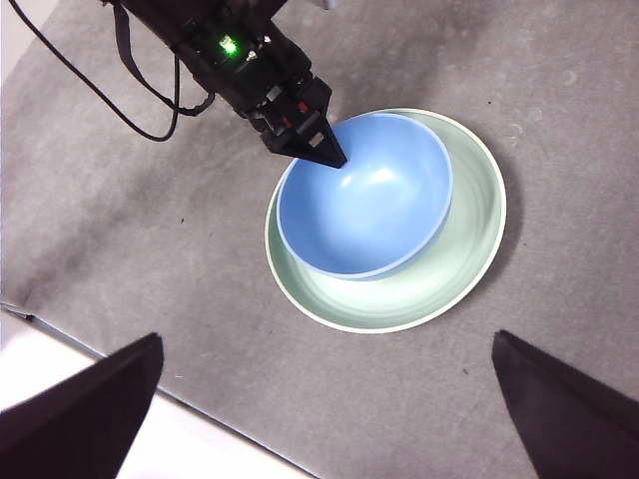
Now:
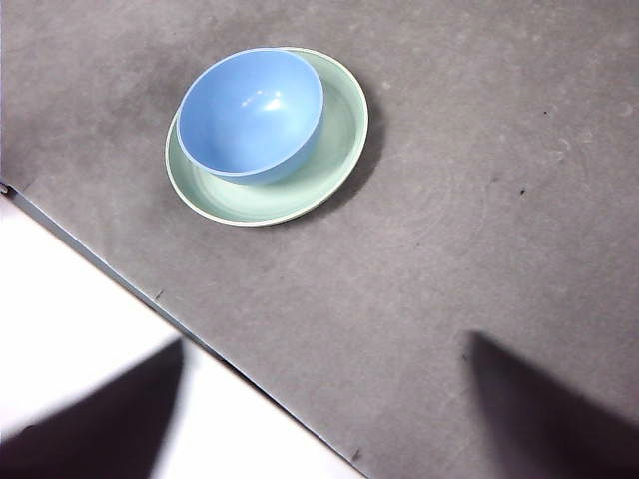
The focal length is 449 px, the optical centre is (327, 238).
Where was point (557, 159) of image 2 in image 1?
[512, 144]
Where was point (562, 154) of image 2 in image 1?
[516, 138]
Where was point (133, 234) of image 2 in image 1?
[125, 322]
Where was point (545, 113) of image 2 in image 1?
[490, 103]
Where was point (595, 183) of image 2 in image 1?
[556, 158]
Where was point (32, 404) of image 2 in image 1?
out of view
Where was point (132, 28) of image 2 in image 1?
[94, 128]
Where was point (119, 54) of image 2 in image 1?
[87, 155]
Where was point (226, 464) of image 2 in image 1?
out of view
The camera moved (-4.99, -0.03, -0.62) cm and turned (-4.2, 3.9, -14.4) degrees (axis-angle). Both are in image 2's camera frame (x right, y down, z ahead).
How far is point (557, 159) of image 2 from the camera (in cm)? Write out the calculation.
Match in image 1: (512, 144)
Lens distortion: small
Corrected for the turn = (512, 144) rotated by (4.2, -3.9, 14.4) degrees = (501, 157)
Disparity in x = 501 - 557 = -56 px
Pixels from centre = 501 - 327 = 174 px
Depth = (focal length × move right - pixels from centre × move ahead) / disparity = (449 × (-4.99) - 174 × (-0.62)) / (-56) = (-2240.51 - (-107.88)) / (-56) = -2132.63 / (-56) = 38.1 cm
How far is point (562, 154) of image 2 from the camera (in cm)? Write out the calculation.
Match in image 1: (516, 138)
Lens distortion: small
Corrected for the turn = (516, 138) rotated by (4.2, -3.9, 14.4) degrees = (506, 153)
Disparity in x = 506 - 562 = -56 px
Pixels from centre = 506 - 327 = 179 px
Depth = (focal length × move right - pixels from centre × move ahead) / disparity = (449 × (-4.99) - 179 × (-0.62)) / (-56) = (-2240.51 - (-110.98)) / (-56) = -2129.53 / (-56) = 38.0 cm
